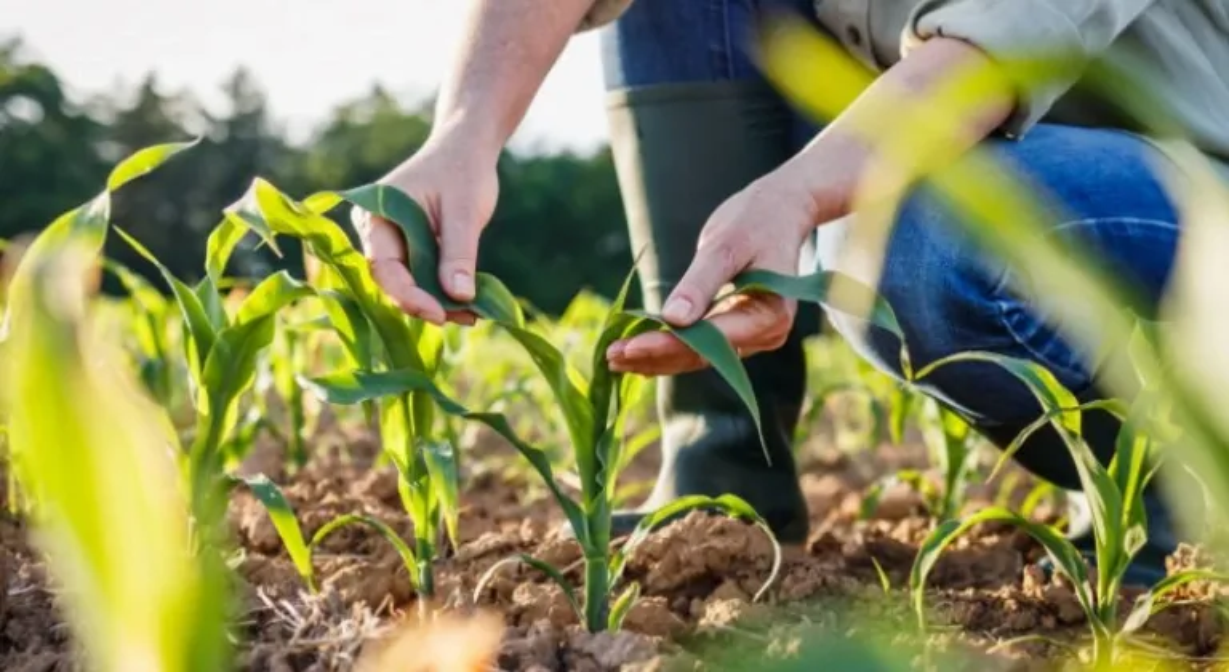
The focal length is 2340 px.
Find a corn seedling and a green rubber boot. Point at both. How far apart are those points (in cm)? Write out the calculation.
Corn seedling: at (573, 402), depth ~ 153.1 cm
Green rubber boot: at (666, 229), depth ~ 207.4 cm
Gap in the image plane ~ 15.6 cm
Depth gap = 207.4 - 153.1 = 54.3 cm
Distance = sqrt(gap in the image plane**2 + depth gap**2) = sqrt(15.6**2 + 54.3**2) = 56.5 cm
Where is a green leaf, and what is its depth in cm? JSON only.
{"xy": [447, 405], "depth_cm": 151.7}
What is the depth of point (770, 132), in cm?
206.9
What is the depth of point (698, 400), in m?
2.07
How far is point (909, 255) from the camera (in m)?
1.83
